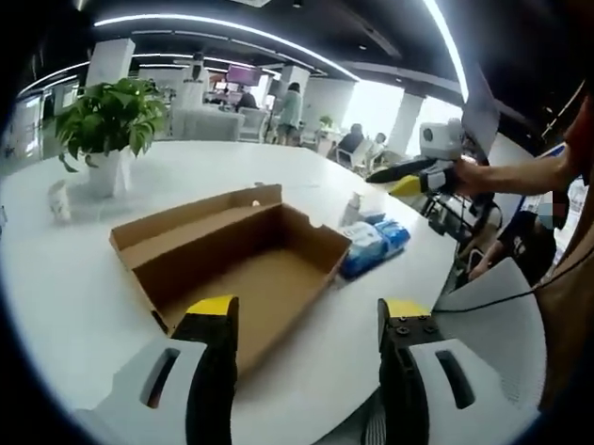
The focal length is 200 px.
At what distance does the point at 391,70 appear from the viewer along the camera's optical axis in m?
3.445

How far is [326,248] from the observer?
354 millimetres

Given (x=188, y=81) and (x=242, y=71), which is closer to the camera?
(x=188, y=81)

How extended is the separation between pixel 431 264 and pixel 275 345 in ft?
1.694

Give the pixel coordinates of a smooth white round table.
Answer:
(60, 280)

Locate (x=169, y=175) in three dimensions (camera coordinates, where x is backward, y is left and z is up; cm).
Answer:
(-53.3, 40.9, 14.6)

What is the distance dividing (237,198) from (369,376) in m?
0.436

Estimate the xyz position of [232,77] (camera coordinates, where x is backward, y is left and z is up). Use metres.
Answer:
(-2.505, 1.076, 2.348)

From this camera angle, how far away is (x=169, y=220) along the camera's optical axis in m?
0.329

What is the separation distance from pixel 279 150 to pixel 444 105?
4.976 metres

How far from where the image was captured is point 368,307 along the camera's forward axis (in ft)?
1.059

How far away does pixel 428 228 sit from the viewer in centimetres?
75.2

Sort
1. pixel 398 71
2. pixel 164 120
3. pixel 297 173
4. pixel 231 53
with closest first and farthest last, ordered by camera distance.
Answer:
pixel 164 120, pixel 297 173, pixel 398 71, pixel 231 53

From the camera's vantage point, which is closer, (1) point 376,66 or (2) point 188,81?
(2) point 188,81

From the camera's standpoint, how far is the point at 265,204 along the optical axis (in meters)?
0.392

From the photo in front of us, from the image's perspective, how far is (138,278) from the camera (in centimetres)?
16.7

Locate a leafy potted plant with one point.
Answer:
(109, 124)

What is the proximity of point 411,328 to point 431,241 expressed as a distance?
74.2 cm

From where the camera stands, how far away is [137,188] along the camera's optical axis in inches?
16.55

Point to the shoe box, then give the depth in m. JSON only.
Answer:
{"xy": [234, 265], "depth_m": 0.324}
